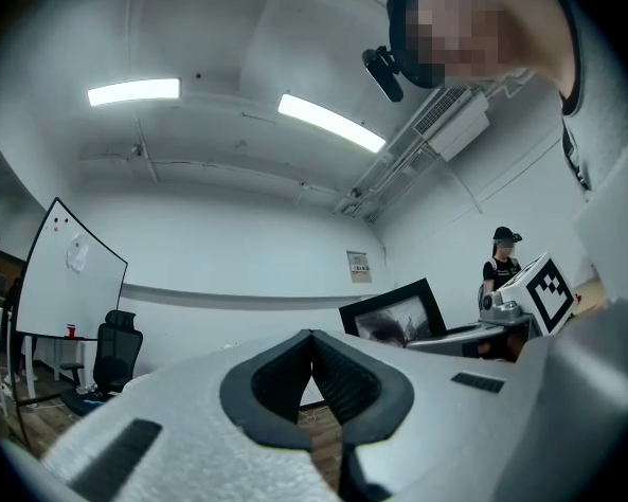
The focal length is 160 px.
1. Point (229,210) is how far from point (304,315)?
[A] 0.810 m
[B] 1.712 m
[B] 1.712 m
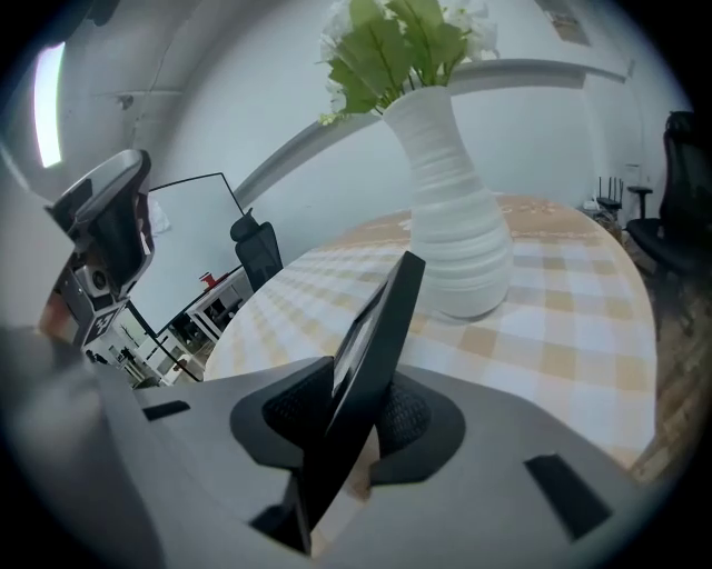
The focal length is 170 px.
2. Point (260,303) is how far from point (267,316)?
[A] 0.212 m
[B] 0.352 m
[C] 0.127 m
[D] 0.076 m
[C] 0.127 m
